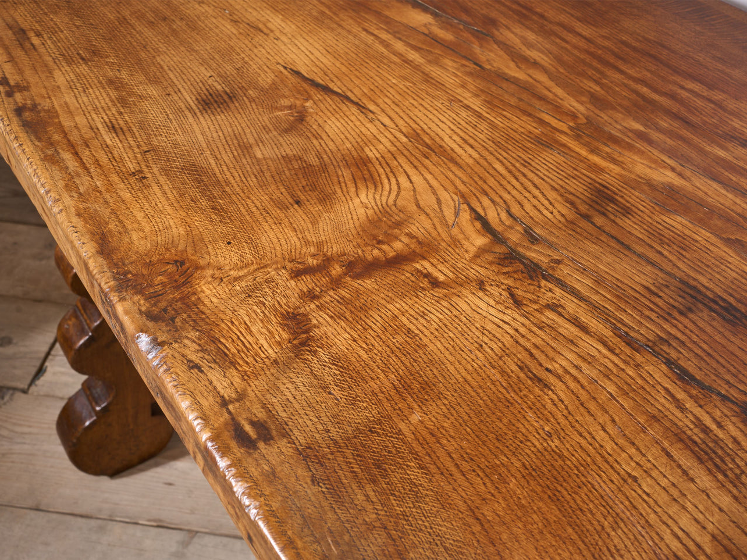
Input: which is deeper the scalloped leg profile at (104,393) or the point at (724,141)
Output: the scalloped leg profile at (104,393)
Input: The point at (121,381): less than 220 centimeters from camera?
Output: yep
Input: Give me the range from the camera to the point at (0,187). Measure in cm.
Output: 255.9 centimeters
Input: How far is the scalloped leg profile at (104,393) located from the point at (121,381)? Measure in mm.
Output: 48 millimeters
